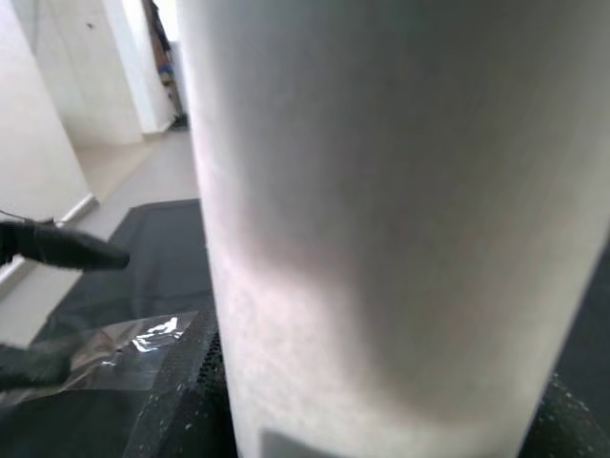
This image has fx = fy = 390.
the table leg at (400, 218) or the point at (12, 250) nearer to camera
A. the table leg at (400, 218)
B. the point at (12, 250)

A

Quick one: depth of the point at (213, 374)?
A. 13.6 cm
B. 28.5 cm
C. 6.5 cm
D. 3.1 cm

C

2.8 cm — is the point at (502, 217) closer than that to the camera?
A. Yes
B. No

B

